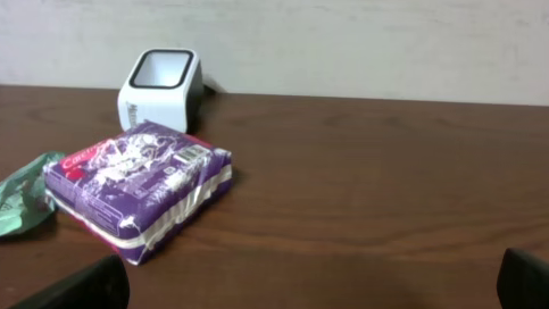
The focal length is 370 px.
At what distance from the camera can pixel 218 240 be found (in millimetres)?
335

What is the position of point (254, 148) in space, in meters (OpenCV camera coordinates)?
(-0.025, -0.008, 0.471)

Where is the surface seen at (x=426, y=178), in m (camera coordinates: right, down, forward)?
(0.172, 0.028, 0.402)

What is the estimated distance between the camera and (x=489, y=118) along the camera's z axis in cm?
52.6

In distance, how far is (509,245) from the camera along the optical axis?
311 millimetres

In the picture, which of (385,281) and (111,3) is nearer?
(385,281)

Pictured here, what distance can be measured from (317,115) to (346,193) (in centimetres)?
19.0

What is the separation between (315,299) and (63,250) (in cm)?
22.2

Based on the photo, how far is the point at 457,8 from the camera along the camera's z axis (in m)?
0.507

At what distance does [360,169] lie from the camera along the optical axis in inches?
16.63

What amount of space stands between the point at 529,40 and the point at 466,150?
22.4 cm

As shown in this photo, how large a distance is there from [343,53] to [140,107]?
30.4cm

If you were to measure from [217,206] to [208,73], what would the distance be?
0.996ft

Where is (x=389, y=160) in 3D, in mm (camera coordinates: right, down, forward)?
(140, 8, 437)

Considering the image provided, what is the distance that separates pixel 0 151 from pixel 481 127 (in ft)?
2.076

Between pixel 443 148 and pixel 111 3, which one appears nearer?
pixel 443 148

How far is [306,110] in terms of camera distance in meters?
0.560

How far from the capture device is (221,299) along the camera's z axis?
11.11 inches

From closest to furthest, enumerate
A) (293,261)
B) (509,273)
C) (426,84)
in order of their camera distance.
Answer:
(509,273)
(293,261)
(426,84)

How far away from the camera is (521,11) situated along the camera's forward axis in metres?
0.498

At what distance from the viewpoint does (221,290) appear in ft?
0.949

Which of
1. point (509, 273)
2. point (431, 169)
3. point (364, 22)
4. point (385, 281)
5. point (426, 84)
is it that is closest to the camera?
point (509, 273)

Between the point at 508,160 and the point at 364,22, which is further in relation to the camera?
the point at 364,22
